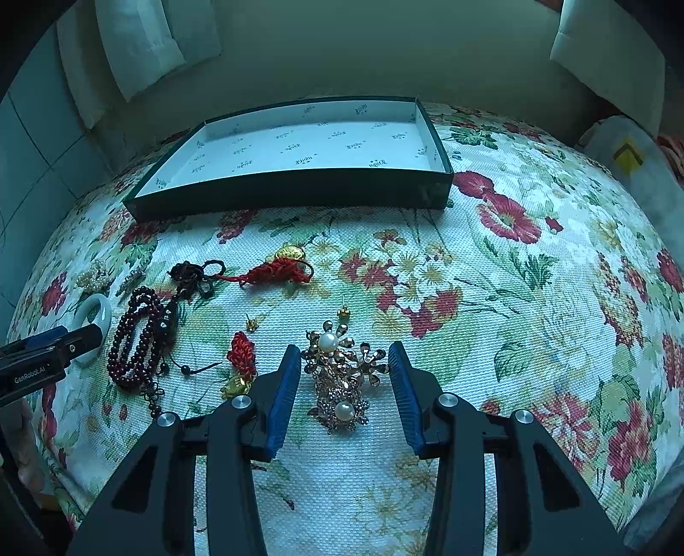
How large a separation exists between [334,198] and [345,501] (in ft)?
0.66

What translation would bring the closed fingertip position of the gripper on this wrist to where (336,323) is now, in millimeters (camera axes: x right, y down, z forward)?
(-6, -15, 20)

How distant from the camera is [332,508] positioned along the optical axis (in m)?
0.09

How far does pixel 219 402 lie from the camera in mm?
125

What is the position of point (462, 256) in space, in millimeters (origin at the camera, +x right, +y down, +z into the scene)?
(81, -21, 169)

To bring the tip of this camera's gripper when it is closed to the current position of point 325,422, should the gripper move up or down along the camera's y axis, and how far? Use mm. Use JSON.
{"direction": "down", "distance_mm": 31}

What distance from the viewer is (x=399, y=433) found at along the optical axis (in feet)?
0.37

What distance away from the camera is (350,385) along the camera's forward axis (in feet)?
0.38

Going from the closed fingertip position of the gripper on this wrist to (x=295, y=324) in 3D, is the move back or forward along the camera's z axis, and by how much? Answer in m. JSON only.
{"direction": "forward", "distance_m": 0.021}

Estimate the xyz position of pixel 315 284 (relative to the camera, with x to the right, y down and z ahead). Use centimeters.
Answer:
(-1.9, -0.2, 16.6)

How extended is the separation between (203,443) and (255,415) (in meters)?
0.02

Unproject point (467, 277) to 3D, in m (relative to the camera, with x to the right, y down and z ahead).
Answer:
(0.080, -0.006, 0.159)

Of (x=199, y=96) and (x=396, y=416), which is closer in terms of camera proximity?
(x=396, y=416)

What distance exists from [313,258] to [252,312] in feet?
0.18

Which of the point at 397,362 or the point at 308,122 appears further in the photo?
the point at 308,122

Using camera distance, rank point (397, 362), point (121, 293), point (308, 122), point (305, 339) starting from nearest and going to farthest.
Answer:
point (397, 362) < point (305, 339) < point (121, 293) < point (308, 122)

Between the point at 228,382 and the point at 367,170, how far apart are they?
164 mm

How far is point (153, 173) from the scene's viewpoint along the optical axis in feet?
0.80

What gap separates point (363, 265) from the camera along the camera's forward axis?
17.0cm

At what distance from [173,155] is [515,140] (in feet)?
1.62

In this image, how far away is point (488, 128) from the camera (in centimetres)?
35.2

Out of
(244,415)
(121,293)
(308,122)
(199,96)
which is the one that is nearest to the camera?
(244,415)

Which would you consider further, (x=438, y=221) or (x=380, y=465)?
(x=438, y=221)

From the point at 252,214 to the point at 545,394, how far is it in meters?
0.25

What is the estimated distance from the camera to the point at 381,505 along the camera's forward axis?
0.09m

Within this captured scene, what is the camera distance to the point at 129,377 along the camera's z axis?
0.424ft

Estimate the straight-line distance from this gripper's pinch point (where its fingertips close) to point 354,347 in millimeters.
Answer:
11
